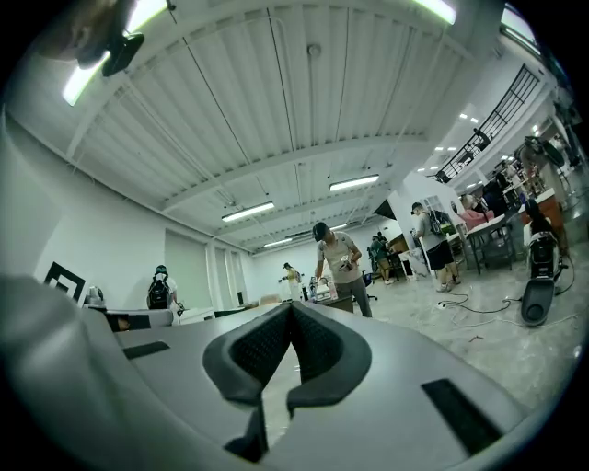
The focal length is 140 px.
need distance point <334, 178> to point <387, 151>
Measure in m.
1.32 m.
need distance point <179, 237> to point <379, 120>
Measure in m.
4.69 m.
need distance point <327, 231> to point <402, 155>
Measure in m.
2.86 m.
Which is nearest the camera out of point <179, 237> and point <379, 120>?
Point <379, 120>.
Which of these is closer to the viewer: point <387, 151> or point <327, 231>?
Point <327, 231>.
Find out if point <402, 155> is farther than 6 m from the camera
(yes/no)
No.
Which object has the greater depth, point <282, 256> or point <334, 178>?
Point <282, 256>.
